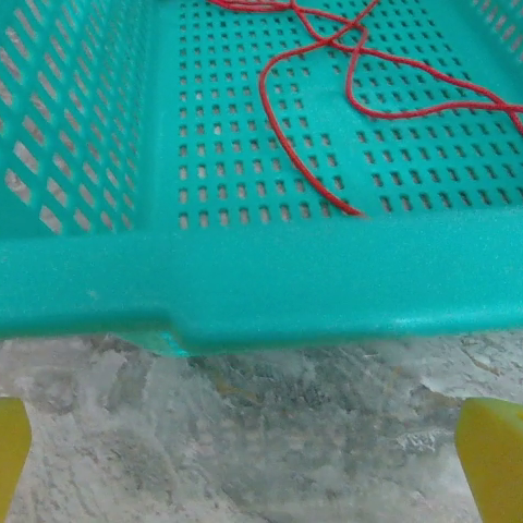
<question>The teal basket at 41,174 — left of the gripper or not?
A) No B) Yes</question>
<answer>B) Yes</answer>
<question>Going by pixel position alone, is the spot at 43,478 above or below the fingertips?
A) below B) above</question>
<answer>A) below</answer>
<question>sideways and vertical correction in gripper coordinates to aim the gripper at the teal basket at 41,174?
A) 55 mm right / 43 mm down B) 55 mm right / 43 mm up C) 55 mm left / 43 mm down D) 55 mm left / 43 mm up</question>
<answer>D) 55 mm left / 43 mm up</answer>
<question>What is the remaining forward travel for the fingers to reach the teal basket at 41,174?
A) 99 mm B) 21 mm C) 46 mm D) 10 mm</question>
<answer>C) 46 mm</answer>
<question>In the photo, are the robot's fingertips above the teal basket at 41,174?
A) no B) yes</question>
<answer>A) no</answer>
